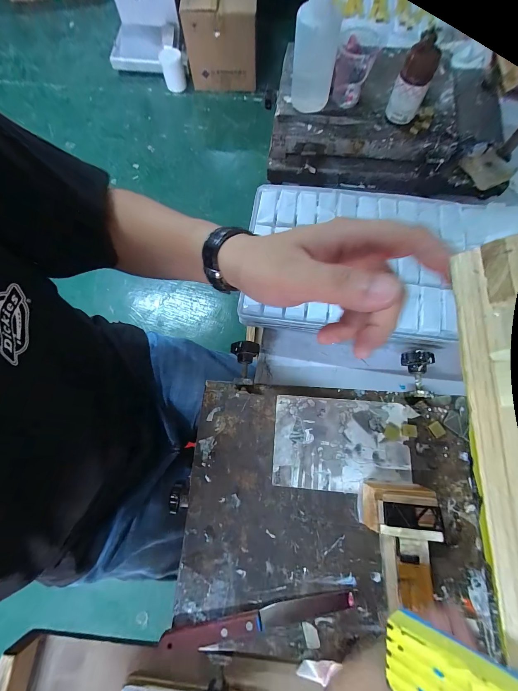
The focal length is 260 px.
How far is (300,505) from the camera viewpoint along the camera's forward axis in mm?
283

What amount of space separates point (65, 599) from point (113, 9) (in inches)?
85.82

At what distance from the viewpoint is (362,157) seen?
45.7 cm

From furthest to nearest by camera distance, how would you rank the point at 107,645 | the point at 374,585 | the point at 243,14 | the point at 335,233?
the point at 243,14 > the point at 107,645 > the point at 374,585 > the point at 335,233

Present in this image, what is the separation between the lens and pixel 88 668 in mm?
295

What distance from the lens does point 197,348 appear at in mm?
464

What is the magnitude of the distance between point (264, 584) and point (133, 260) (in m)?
0.364

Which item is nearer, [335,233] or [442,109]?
[335,233]

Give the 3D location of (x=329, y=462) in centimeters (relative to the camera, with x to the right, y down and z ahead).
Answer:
(7.9, 13.0, 29.3)

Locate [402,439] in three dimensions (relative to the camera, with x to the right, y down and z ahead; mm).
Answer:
(161, 105, 295)

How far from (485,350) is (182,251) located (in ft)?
0.772

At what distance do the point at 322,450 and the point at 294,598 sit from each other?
0.139 m

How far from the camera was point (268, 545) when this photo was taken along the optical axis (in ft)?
0.896

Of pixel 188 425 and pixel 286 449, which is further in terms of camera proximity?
pixel 188 425

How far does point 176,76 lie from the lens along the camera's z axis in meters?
1.295

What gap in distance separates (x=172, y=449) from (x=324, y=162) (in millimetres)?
548

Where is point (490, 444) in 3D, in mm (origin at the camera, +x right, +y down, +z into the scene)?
(78, 34, 90)

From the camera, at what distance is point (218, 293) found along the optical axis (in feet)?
3.684

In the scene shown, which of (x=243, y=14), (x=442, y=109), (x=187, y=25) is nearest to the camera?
(x=442, y=109)

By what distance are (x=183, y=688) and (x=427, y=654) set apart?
0.370 meters

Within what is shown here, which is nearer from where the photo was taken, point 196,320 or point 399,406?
point 399,406

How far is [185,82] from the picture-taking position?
1.380 m

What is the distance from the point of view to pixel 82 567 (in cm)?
34.9
